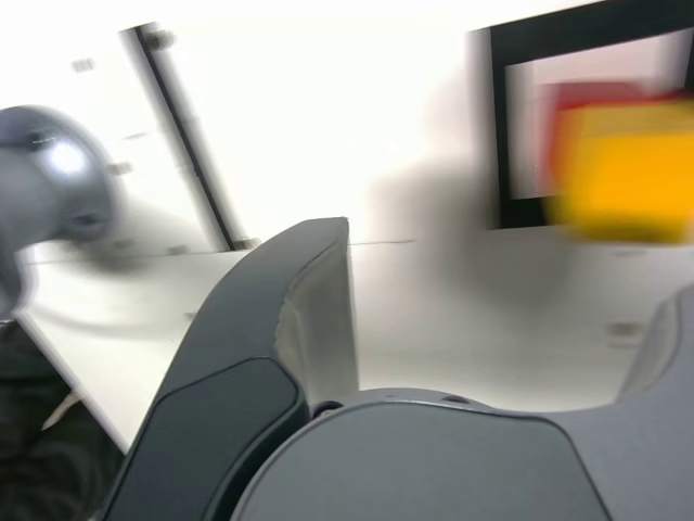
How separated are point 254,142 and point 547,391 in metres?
0.27

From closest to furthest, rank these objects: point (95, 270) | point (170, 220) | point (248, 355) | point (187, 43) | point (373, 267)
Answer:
point (248, 355) → point (187, 43) → point (373, 267) → point (170, 220) → point (95, 270)

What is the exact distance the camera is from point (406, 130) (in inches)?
9.04

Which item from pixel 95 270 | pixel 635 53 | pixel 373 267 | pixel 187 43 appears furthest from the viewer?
pixel 95 270

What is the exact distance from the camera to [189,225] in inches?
12.15

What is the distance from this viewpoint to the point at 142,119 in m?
0.27

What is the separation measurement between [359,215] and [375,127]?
0.185ft

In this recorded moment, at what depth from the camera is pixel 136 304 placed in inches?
14.88

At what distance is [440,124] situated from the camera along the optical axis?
22.3cm

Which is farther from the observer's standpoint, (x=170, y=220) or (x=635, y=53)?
(x=170, y=220)

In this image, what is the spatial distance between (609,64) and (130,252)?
0.34 m

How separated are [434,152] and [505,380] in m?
0.18

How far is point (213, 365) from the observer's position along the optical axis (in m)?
0.08

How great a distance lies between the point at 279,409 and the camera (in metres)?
0.07

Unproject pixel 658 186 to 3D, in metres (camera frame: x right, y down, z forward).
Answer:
(0.099, -0.023, 0.131)

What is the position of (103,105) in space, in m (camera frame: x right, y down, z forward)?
(-0.155, -0.100, 0.271)

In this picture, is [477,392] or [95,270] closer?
[477,392]

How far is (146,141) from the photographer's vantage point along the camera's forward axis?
278 millimetres

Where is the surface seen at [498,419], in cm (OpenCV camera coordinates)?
(2.1, 2.2, 5.7)

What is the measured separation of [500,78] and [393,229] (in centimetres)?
10.3

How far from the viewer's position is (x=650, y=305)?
248 mm

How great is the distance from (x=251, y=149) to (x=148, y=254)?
14.1cm

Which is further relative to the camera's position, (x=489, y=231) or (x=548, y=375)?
(x=548, y=375)
